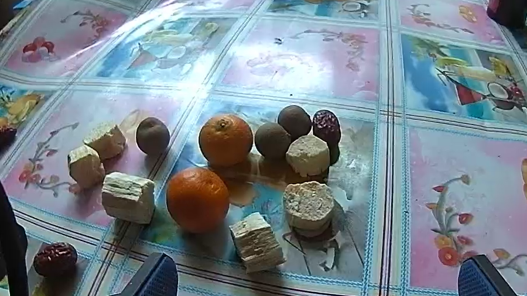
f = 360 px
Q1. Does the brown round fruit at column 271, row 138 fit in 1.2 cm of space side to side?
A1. No.

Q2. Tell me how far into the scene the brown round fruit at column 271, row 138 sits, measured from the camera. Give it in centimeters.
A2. Roughly 21.9 cm.

